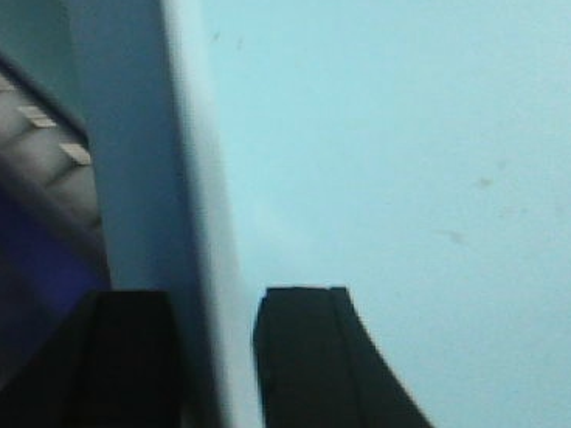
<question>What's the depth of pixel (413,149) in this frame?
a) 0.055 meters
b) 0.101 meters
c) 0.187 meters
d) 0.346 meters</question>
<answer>c) 0.187 meters</answer>
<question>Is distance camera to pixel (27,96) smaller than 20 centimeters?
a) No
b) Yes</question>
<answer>a) No</answer>
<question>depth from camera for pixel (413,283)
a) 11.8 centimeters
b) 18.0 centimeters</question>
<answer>b) 18.0 centimeters</answer>
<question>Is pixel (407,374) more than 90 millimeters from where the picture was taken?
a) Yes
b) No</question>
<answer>a) Yes</answer>
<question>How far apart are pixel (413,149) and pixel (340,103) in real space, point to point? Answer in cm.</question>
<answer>2.2 centimeters</answer>
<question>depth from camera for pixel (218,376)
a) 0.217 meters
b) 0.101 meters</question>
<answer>b) 0.101 meters</answer>
